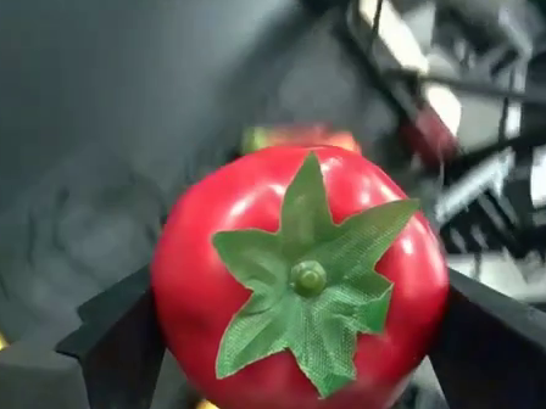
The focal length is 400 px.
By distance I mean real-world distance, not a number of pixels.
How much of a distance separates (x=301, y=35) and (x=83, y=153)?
359 millimetres

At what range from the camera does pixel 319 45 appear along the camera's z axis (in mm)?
581

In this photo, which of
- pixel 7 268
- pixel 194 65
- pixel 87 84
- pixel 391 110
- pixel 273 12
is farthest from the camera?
pixel 391 110

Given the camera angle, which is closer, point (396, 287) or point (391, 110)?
point (396, 287)

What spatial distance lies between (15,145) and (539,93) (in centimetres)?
66.0

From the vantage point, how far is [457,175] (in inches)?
28.44

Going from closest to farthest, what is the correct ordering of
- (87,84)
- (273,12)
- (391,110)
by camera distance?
1. (87,84)
2. (273,12)
3. (391,110)

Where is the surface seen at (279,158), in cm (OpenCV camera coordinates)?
(0.1, -1.0, 8.4)

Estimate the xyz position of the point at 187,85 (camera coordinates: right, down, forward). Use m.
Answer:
(-0.093, -0.128, 0.423)

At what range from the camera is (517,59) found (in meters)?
1.840

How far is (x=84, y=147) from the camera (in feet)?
1.117

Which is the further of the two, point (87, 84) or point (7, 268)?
point (87, 84)

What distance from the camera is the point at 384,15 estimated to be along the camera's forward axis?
0.680 metres

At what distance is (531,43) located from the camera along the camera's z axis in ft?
5.849

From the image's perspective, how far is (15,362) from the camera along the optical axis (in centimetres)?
5.4

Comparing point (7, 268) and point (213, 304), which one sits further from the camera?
point (7, 268)

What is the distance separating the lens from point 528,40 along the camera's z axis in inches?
69.70

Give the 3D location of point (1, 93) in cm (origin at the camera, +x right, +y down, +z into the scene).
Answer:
(-21.9, -9.0, 30.9)

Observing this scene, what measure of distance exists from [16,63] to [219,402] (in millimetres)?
353

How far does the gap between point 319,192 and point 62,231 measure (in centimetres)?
30.2

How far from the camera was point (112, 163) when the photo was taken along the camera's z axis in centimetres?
35.2

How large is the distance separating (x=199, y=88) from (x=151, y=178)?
124 mm

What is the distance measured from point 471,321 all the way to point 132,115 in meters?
0.361
